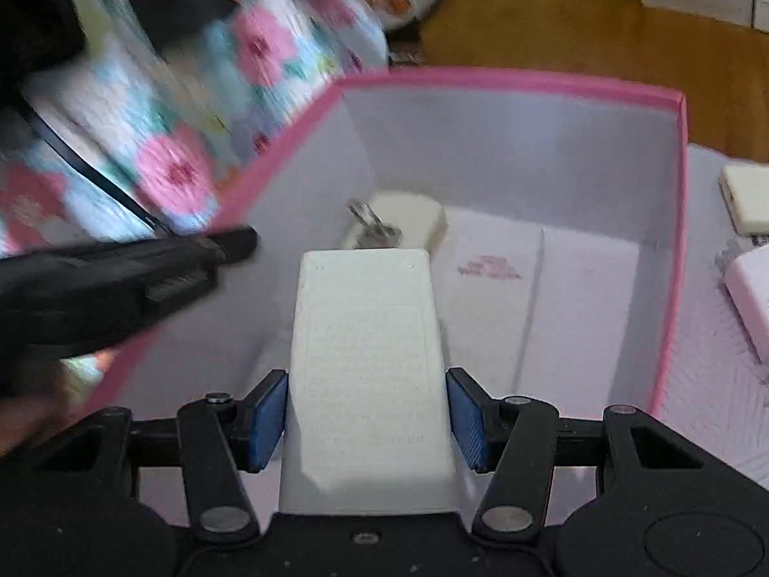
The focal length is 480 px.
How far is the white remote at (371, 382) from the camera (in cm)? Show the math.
Real span: about 4.2 cm
Opposite edges: (289, 382), (445, 382)
Apparent span = 445 - 289 = 156 px
Depth = focal length * real span / apparent span = 480 * 4.2 / 156 = 12.9 cm
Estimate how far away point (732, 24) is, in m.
1.182
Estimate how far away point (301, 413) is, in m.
0.122
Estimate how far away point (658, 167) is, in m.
0.212
